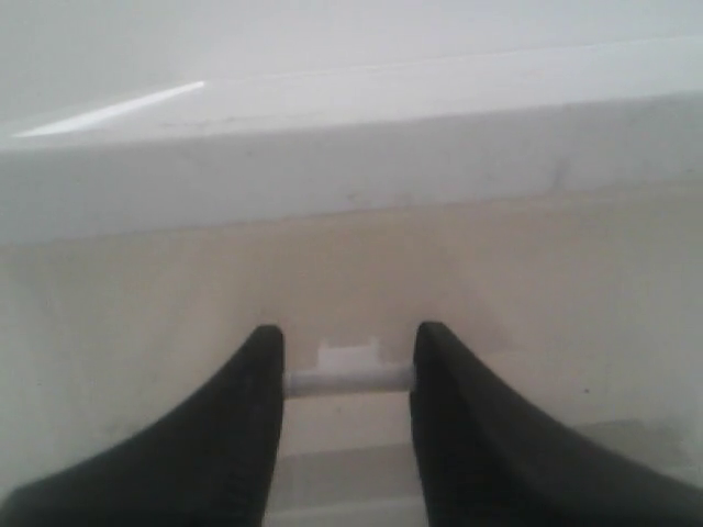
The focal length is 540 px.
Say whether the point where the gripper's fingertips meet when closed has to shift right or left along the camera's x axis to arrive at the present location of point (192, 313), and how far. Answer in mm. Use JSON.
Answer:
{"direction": "left", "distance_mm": 38}

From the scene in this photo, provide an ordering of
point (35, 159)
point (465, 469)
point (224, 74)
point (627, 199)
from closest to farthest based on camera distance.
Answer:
point (465, 469), point (35, 159), point (627, 199), point (224, 74)

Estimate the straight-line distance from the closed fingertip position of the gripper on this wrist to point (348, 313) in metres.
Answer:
0.01

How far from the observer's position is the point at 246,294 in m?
0.12

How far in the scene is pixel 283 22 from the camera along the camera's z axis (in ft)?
1.03

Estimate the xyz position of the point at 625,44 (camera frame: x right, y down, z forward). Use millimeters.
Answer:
(161, -114, 320)

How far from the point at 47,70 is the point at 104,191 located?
280mm

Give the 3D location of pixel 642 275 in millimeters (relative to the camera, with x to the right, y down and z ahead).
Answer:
(66, 8, 123)

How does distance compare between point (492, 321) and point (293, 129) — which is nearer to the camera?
point (293, 129)

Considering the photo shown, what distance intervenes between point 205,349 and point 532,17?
28.3 cm

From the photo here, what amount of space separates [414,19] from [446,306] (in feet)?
0.79

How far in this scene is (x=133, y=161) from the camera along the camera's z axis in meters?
0.09

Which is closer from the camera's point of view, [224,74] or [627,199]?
[627,199]

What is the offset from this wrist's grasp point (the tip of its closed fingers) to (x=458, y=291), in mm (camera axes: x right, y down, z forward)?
(23, -20, 3)

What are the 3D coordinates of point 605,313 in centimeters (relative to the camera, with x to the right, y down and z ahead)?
(6.0, 1.7, 12.7)

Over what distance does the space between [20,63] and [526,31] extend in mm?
297

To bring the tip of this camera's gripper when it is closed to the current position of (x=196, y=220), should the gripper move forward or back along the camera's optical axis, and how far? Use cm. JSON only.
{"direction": "back", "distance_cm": 2.3}

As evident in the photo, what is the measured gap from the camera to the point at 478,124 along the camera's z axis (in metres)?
0.10

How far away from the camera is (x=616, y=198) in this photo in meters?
0.11

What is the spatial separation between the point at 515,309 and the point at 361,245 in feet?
0.13

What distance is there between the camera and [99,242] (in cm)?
9.8

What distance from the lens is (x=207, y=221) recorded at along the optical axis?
0.10 metres

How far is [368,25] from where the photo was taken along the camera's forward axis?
31.7 centimetres

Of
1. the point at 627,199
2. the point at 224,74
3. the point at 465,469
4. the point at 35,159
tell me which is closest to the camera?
the point at 465,469

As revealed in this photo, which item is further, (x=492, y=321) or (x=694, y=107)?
(x=492, y=321)

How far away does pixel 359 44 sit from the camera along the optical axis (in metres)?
0.32

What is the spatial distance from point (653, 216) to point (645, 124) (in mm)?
25
